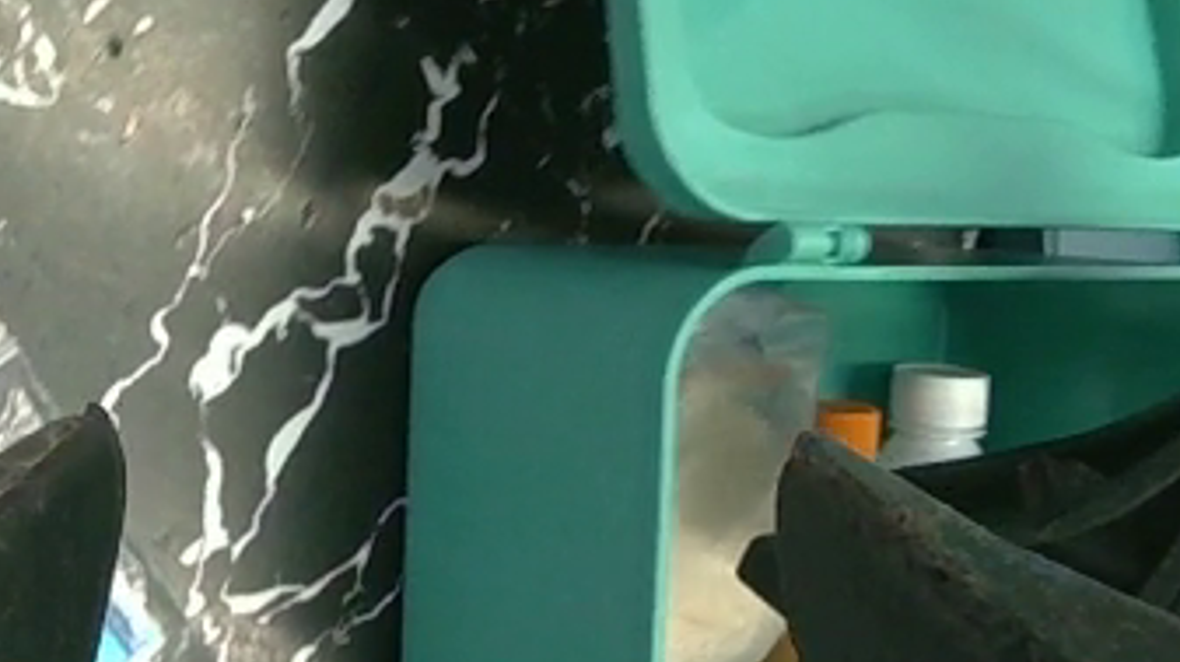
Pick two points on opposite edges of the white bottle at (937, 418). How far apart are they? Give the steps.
True span ≈ 2.9 cm
Edge pixels: (889, 412), (987, 426)
Span in the image = √((987 - 889)² + (426 - 412)²) = 99 px
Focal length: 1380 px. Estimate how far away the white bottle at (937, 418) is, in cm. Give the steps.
Depth = focal length · true span / span in the image = 1380 · 2.9 / 99 = 40.4 cm
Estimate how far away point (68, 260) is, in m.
0.329
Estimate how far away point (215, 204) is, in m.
0.345
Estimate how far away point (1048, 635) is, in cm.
8.6
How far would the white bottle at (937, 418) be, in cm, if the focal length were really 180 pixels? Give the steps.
Depth = focal length · true span / span in the image = 180 · 2.9 / 99 = 5.3 cm
